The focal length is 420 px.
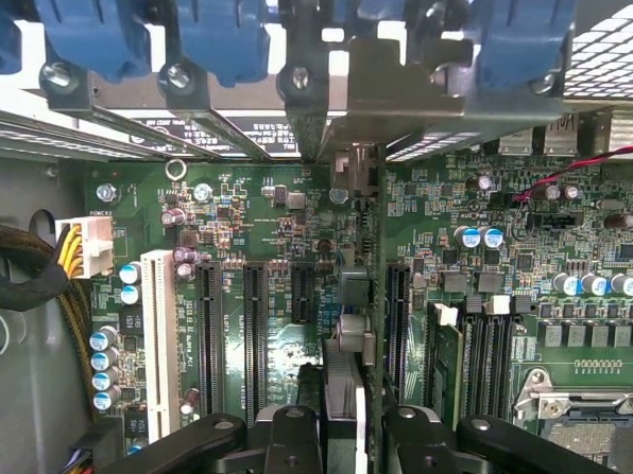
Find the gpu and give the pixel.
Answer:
(346, 385)

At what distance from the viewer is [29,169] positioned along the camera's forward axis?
0.512 ft

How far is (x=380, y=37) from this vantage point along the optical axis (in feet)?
0.224

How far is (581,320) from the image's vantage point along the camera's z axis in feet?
0.609

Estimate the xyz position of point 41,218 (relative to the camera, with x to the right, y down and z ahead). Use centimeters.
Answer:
(-11.0, -0.7, 16.7)

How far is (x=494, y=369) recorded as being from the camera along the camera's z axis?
0.184 m

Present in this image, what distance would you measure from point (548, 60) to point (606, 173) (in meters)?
0.146

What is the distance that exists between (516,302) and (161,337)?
0.146 m

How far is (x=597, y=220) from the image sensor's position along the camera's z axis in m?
0.182

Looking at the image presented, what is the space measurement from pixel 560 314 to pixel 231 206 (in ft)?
0.505

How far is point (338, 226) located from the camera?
0.181m

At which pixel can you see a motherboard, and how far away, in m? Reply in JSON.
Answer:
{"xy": [296, 214], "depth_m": 0.181}

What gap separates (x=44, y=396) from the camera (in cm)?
16.3

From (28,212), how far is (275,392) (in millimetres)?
124

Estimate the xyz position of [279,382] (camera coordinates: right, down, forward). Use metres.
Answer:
(-0.017, 0.066, 0.187)

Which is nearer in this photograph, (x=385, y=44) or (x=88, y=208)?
(x=385, y=44)

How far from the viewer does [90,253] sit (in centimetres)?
16.2

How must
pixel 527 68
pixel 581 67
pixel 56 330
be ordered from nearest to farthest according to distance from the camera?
pixel 527 68 → pixel 581 67 → pixel 56 330
